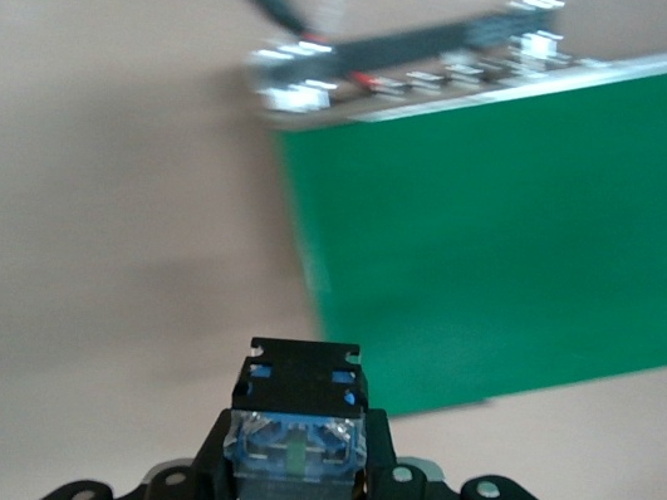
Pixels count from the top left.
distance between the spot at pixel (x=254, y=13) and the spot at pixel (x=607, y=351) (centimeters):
23
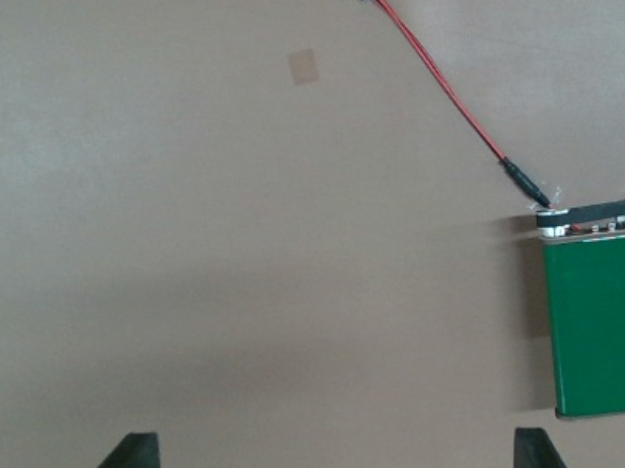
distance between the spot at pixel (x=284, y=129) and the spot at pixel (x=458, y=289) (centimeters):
22
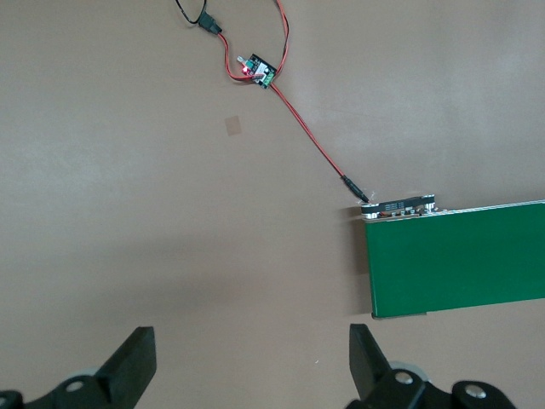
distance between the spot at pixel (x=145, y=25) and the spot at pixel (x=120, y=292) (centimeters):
45
